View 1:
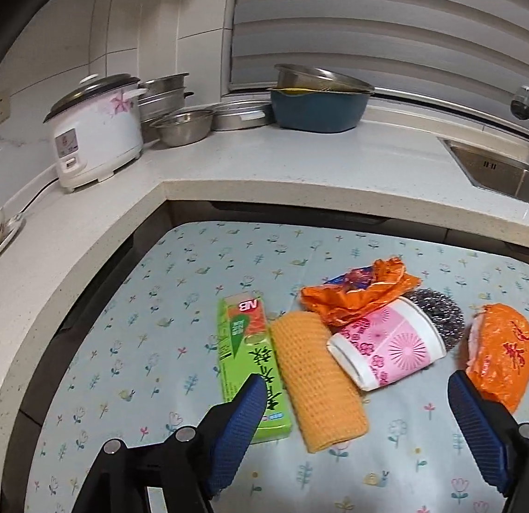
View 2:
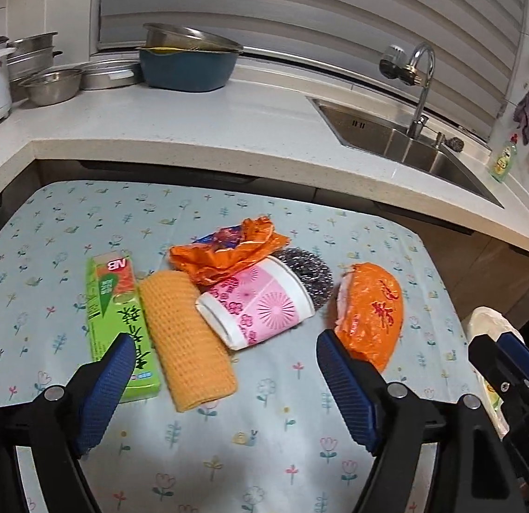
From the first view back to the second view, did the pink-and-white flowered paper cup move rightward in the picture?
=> no
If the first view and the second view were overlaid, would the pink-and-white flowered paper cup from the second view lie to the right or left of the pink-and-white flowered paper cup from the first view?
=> left
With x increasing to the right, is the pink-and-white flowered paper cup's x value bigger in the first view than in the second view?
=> yes
